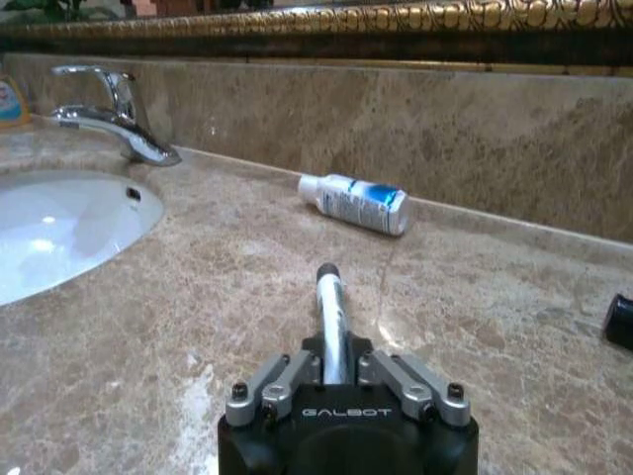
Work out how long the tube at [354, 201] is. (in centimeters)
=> around 14.2 centimeters
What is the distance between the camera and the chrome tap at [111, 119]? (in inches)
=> around 21.0 inches
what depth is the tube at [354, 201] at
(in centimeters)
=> around 36.5 centimeters
